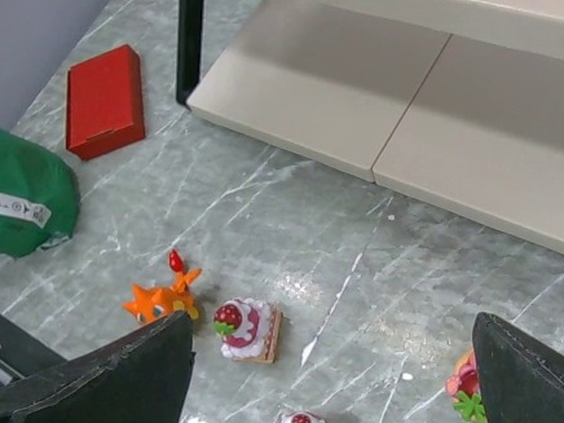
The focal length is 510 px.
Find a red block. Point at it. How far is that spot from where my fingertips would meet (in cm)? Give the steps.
Where the fingertips would meet: at (331, 325), depth ≈ 14.9 cm
Red block: at (105, 110), depth ≈ 57.0 cm
Forward = object depth - fingertip depth = 57.0 - 14.9 = 42.1 cm
Right of the fingertips ≈ -27.0 cm
Down from the fingertips ≈ -19.0 cm
Straight-line distance = √(forward² + right² + down²) = √(42.1² + (-27.0)² + (-19.0)²) = 53.5 cm
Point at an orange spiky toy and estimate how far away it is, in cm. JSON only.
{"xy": [154, 303], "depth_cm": 42.0}
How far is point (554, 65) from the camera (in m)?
0.446
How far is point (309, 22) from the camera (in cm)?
54.0
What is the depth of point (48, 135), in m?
0.619
